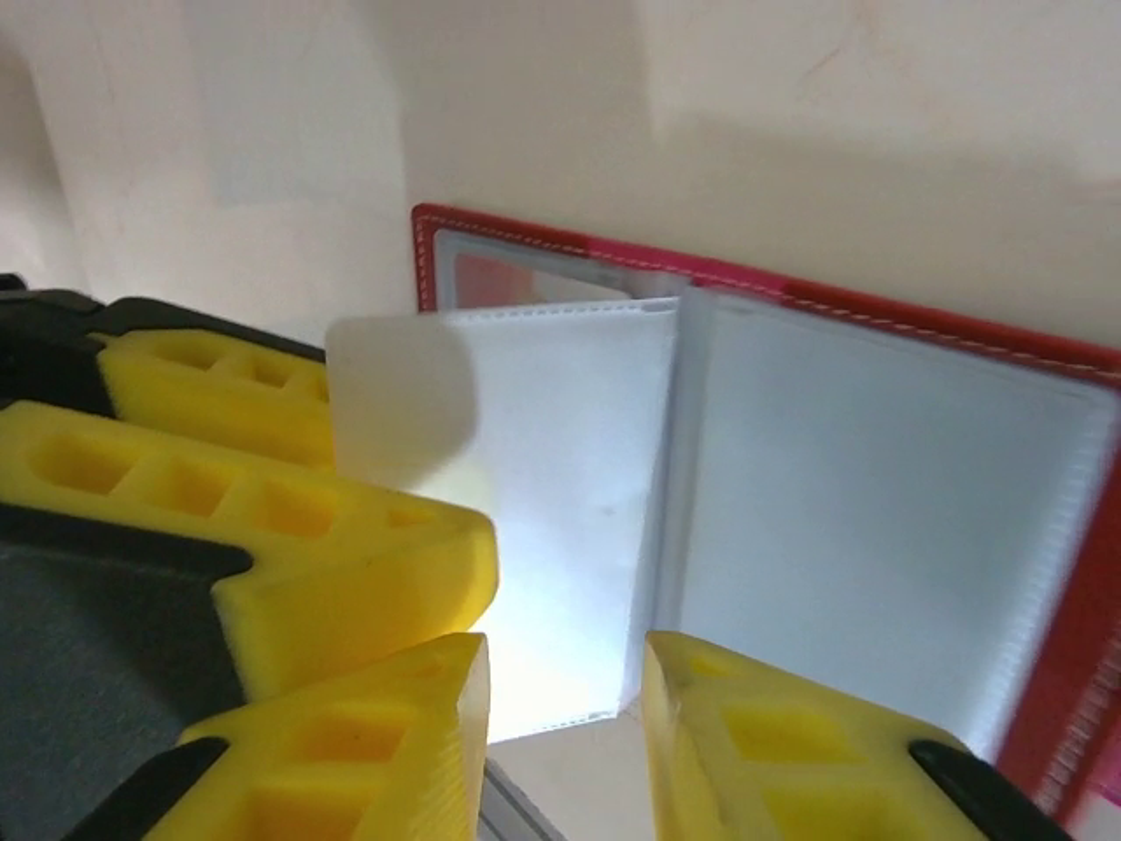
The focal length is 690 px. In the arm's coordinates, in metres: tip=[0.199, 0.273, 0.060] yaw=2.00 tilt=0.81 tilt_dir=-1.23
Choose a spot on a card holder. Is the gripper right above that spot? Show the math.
Card holder: at (787, 289)
Going straight down, the gripper lands at: (735, 551)
Gap right in the picture ≈ -0.001 m
Gap up in the picture ≈ 0.044 m
Picture right, in the arm's axes = (cos(yaw), sin(yaw)) = (cos(2.00), sin(2.00)) = (-0.416, 0.909)
Picture up, in the arm's axes = (-sin(yaw), cos(yaw)) = (-0.909, -0.416)
Move = gap right × picture right + gap up × picture up = -0.001 × (-0.416, 0.909) + 0.044 × (-0.909, -0.416) = (-0.040, -0.019) m
New position = tip + move = (0.199, 0.273) + (-0.040, -0.019) = (0.159, 0.254) m
Length of the move = √((-0.040)² + (-0.019)²) = 0.044 m
Lined up (within 0.02 m)? 0.044 ≥ 0.02, so no
